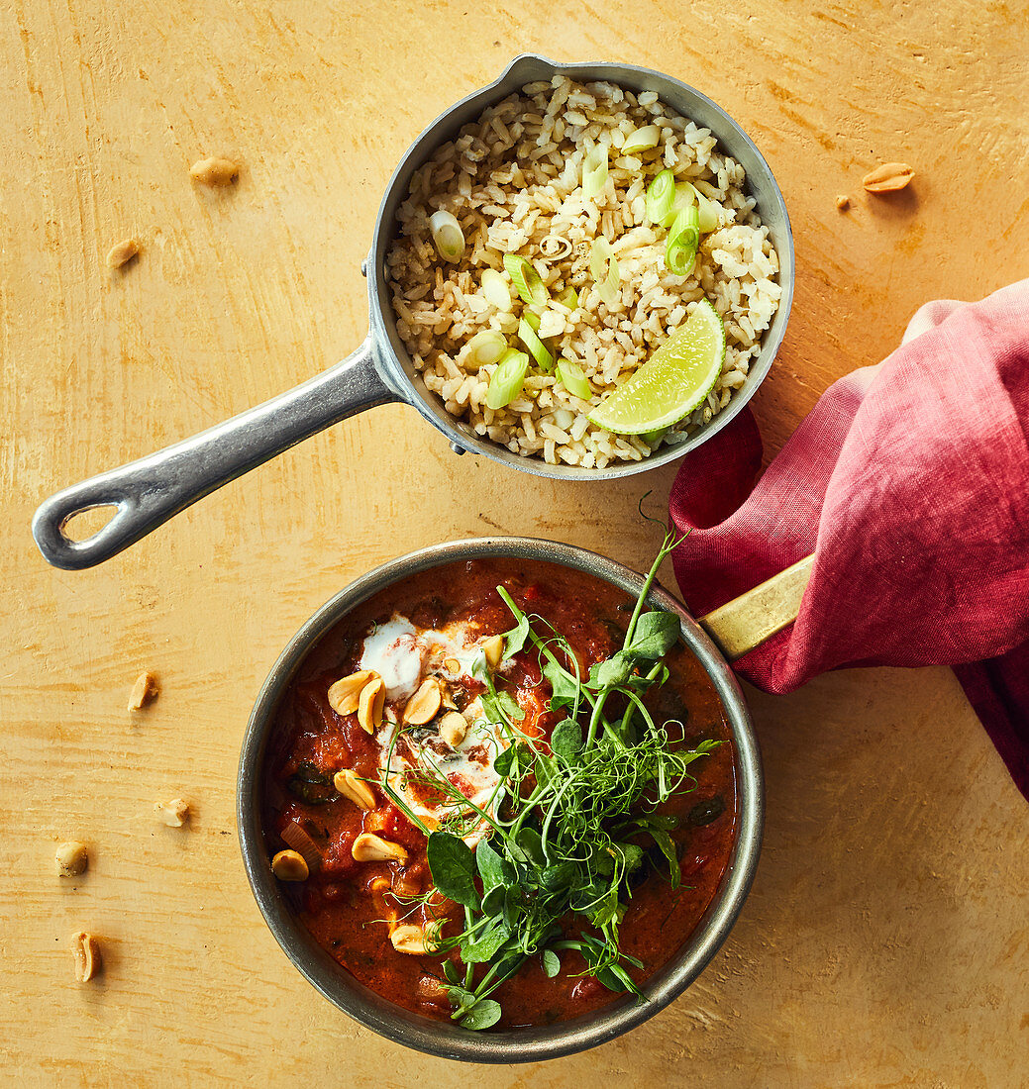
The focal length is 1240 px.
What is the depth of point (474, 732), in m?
0.442
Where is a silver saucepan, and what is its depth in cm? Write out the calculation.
Position in the image: (386, 352)
Edge pixels: (44, 554), (752, 146)
Apparent size = √((752 - 44)² + (554 - 146)²) = 817 px
True size ≈ 27.5 cm
Distance = focal length · true size / apparent size = 1240 · 27.5 / 817 = 41.7 cm
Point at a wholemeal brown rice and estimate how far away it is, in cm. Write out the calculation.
Position in the image: (560, 237)
Edge pixels: (400, 335), (743, 191)
Apparent size = √((743 - 400)² + (335 - 191)²) = 372 px
True size ≈ 13.3 cm
Distance = focal length · true size / apparent size = 1240 · 13.3 / 372 = 44.3 cm
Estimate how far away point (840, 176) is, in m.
0.470
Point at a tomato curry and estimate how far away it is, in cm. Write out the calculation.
Position in the image: (448, 722)
Edge pixels: (268, 758), (735, 804)
Apparent size = √((735 - 268)² + (804 - 758)²) = 469 px
True size ≈ 16.8 cm
Distance = focal length · true size / apparent size = 1240 · 16.8 / 469 = 44.4 cm
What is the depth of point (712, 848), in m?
0.445
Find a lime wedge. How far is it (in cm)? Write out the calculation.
Position in the image: (668, 378)
Edge pixels: (605, 431), (723, 326)
Apparent size = √((723 - 605)² + (431 - 326)²) = 158 px
True size ≈ 5.5 cm
Distance = focal length · true size / apparent size = 1240 · 5.5 / 158 = 43.2 cm
